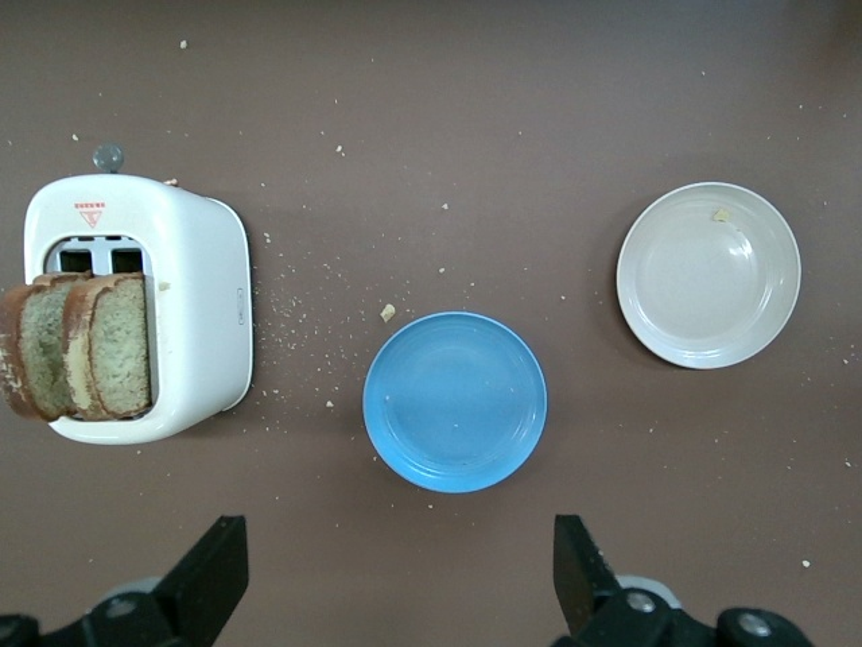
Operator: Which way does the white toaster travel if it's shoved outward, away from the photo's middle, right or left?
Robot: left
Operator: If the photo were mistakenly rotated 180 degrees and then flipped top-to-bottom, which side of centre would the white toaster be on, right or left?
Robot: right
